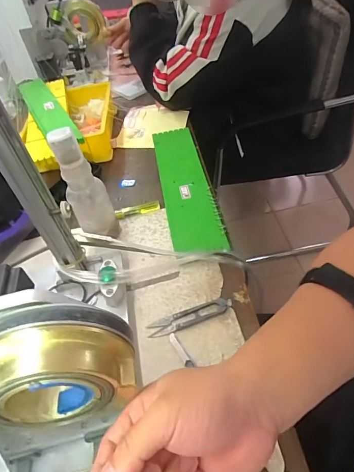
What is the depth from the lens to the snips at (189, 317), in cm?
43.7
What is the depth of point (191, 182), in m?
0.615
